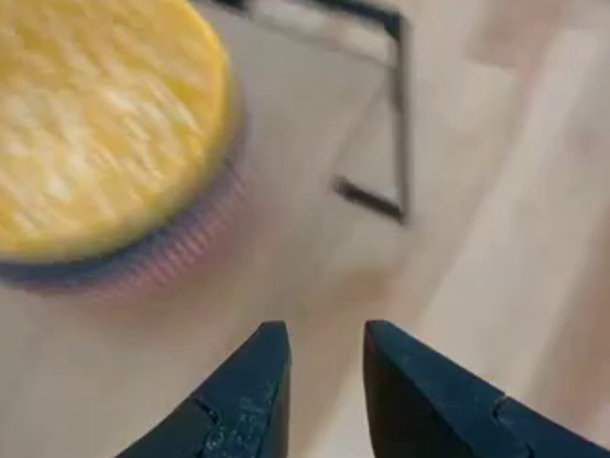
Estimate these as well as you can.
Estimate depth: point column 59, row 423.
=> roughly 27.9 centimeters
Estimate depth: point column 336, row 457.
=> roughly 35.3 centimeters
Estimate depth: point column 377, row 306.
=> roughly 39.1 centimeters
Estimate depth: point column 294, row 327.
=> roughly 39.2 centimeters
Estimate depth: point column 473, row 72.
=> roughly 46.1 centimeters
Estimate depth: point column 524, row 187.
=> roughly 41.2 centimeters
